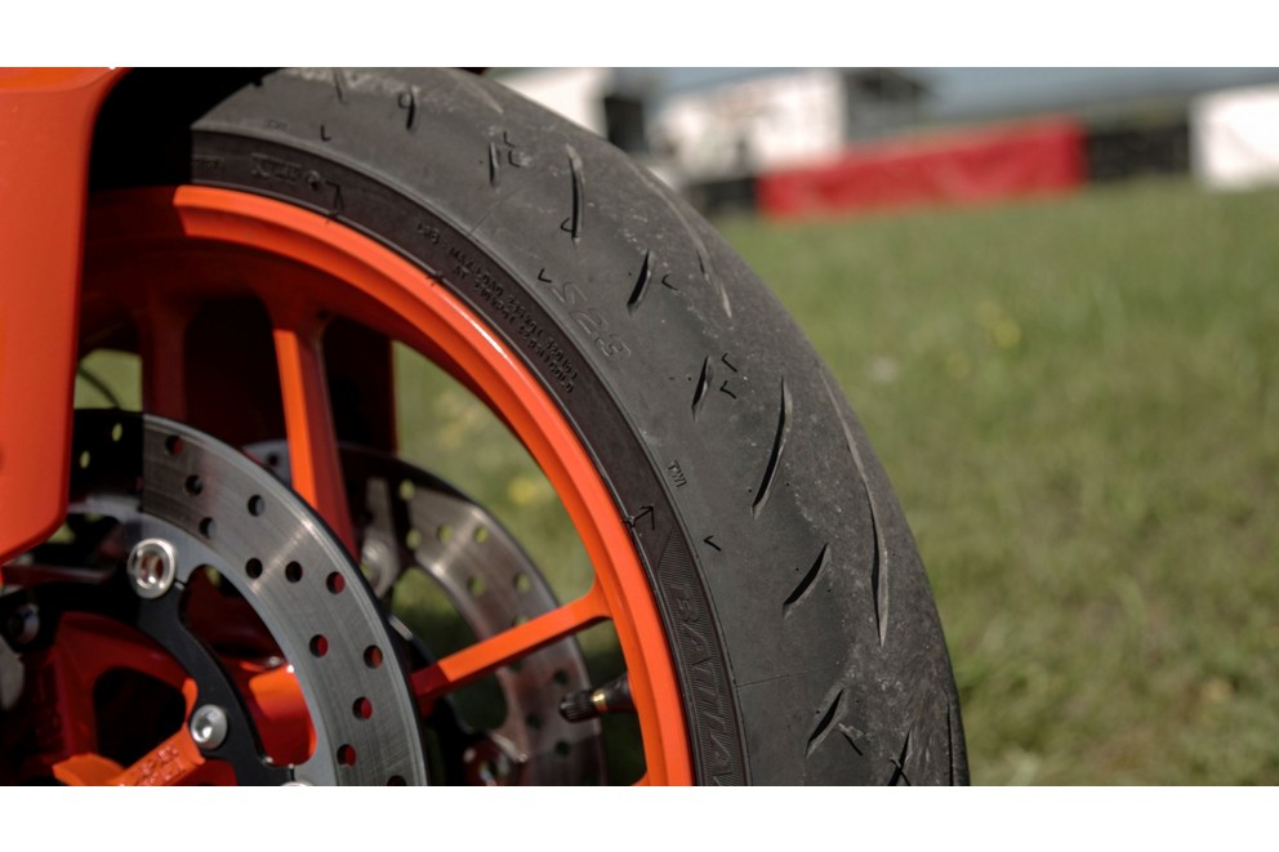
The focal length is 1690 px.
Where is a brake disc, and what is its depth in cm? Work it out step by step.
Position in the image: (271, 579)
Opposite edges: (103, 411), (413, 783)
Apparent span = √((413 - 103)² + (783 - 411)²) = 484 px
True span ≈ 18.8 cm
Depth = focal length · true span / apparent span = 1690 · 18.8 / 484 = 65.6 cm
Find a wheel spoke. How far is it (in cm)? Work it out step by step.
Position in the image: (310, 422)
Opposite edges: (286, 311), (348, 551)
Apparent span = √((348 - 286)² + (551 - 311)²) = 248 px
True span ≈ 10.5 cm
Depth = focal length · true span / apparent span = 1690 · 10.5 / 248 = 71.6 cm
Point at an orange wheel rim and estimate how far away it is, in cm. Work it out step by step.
Position in the image: (428, 326)
Opposite edges: (119, 192), (691, 764)
Apparent span = √((691 - 119)² + (764 - 192)²) = 809 px
True span ≈ 32.3 cm
Depth = focal length · true span / apparent span = 1690 · 32.3 / 809 = 67.5 cm
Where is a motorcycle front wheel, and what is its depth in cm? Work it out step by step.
Position in the image: (573, 373)
Opposite edges: (128, 83), (966, 766)
Apparent span = √((966 - 128)² + (766 - 83)²) = 1081 px
True span ≈ 41.1 cm
Depth = focal length · true span / apparent span = 1690 · 41.1 / 1081 = 64.3 cm
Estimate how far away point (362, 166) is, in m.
0.659
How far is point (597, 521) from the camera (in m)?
0.633
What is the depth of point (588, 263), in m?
0.640
